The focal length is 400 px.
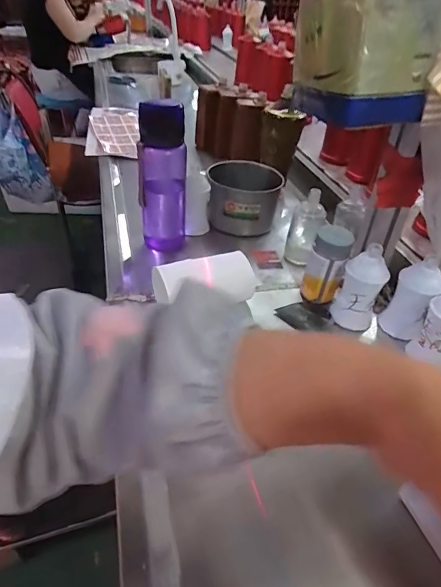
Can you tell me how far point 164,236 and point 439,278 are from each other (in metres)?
0.43

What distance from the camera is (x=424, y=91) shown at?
390mm

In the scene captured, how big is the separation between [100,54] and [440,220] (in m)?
1.86

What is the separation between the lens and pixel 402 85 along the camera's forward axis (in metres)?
0.38

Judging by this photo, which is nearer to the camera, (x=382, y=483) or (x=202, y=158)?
(x=382, y=483)

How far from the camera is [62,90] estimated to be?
203.1 centimetres

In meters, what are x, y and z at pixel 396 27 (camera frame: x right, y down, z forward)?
(0.156, -0.236, 0.354)

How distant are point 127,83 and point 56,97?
764 millimetres

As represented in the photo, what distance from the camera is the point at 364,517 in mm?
373

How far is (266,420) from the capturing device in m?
0.19

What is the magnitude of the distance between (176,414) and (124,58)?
82.62 inches

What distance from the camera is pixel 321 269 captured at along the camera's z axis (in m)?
0.56

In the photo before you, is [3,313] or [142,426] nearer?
[142,426]

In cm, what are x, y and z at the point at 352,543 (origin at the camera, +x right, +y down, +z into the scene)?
(12.2, 23.2, 36.8)

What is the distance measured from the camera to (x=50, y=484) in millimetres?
230

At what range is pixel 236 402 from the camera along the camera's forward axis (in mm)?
193

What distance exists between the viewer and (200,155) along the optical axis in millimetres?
1115

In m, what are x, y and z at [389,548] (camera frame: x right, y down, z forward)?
(0.153, 0.231, 0.360)

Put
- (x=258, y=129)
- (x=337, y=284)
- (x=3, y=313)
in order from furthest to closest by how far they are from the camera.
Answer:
1. (x=258, y=129)
2. (x=337, y=284)
3. (x=3, y=313)

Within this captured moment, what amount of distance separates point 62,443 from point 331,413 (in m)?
0.14

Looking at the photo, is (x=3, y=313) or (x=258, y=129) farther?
(x=258, y=129)

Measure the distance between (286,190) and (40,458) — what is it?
838 millimetres

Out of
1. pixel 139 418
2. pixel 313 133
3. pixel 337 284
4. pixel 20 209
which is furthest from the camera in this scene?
pixel 20 209
